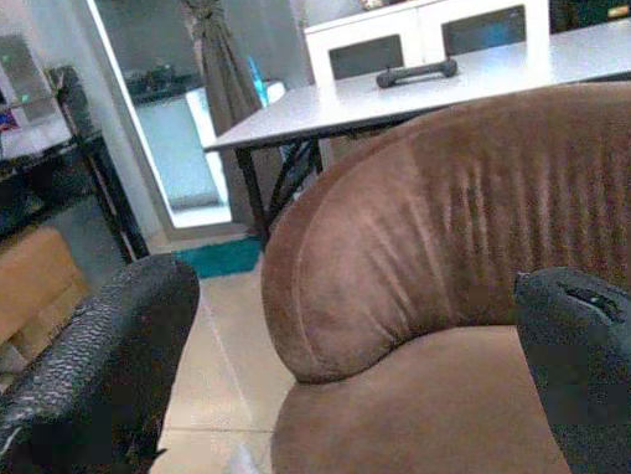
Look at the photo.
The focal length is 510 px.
> Where along the depth axis is the spot at x=268, y=303, counting from the camera?
32.0in
> distance from camera to the spot at x=339, y=210?
33.0in
> I want to know how far the spot at x=616, y=464 is from the camera.
2.7in
> How far away from the viewer does the spot at x=573, y=362 sit?
3.1in
> From this vantage point, how far off is the spot at x=520, y=196?
31.8in
> How much distance lies between the spot at x=520, y=196 and the spot at x=486, y=376, point to point?
11.4in
